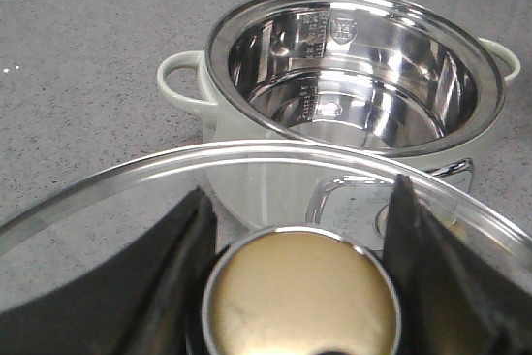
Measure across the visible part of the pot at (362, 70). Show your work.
True size ~ 22.2 cm
Opposite edges: (204, 50), (502, 106)
Size in pixels = sqrt((502 - 204)**2 + (106 - 50)**2) = 303 px
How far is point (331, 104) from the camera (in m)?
0.49
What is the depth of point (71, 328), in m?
0.07
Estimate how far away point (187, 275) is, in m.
0.09
